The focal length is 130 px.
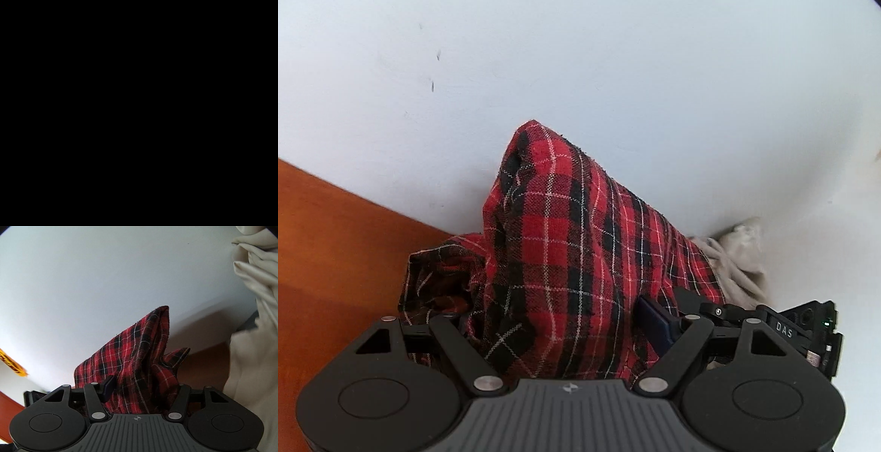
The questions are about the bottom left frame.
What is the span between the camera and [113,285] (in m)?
0.241

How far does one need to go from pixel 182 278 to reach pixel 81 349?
0.441m

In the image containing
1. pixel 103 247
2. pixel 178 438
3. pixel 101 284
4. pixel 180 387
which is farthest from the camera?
pixel 101 284

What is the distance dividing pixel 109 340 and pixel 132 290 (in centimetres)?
19.8

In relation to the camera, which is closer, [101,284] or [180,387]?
[180,387]

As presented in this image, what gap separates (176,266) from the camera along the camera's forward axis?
7.11 inches

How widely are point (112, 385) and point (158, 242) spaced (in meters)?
0.211

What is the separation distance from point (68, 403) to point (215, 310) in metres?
0.279

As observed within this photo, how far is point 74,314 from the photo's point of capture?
33.7 cm

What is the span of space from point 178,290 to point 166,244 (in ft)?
0.295

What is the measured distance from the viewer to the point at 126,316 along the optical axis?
1.001ft

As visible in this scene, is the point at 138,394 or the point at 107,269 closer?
the point at 138,394

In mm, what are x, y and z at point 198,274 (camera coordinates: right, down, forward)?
(104, -126, 179)

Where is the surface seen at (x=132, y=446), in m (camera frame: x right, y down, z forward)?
(-0.002, 0.038, 0.039)

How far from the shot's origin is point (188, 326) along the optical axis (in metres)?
0.280

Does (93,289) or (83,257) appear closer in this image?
(83,257)

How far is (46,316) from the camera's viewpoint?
1.219 feet

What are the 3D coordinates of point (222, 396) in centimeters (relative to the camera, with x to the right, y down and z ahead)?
(5.6, 3.2, 6.8)

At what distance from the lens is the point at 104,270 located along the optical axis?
0.701 ft

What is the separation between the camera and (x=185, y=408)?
0.063 meters

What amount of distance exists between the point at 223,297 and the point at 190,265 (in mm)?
88

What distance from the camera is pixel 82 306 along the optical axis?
1.002ft

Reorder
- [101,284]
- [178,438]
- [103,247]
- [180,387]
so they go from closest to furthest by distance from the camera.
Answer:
[178,438]
[180,387]
[103,247]
[101,284]
